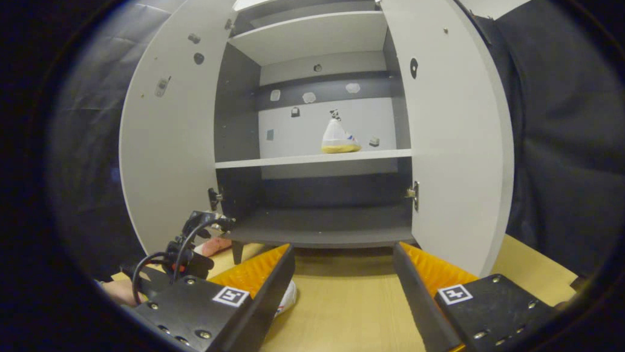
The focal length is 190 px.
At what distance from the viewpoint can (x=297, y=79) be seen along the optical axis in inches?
22.97

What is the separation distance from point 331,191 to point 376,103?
0.376m

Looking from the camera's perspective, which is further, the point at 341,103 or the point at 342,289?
the point at 341,103

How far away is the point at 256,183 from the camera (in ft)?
2.065

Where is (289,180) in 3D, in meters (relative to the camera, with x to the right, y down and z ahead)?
(-0.081, 0.017, 0.641)

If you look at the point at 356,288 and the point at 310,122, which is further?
the point at 310,122

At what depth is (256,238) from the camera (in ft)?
1.352

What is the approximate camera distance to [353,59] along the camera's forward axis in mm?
519

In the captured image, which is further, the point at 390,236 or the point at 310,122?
the point at 310,122

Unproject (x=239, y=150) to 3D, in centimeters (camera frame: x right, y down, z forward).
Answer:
(-23.3, -8.9, 53.6)

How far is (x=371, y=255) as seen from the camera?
407 millimetres

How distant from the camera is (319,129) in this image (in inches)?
24.05

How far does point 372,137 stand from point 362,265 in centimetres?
44.4

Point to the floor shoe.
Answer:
(288, 298)

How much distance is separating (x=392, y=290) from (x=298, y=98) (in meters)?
0.694

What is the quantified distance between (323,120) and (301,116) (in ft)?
0.282

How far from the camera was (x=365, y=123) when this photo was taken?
0.568 metres

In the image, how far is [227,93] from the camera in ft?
1.409
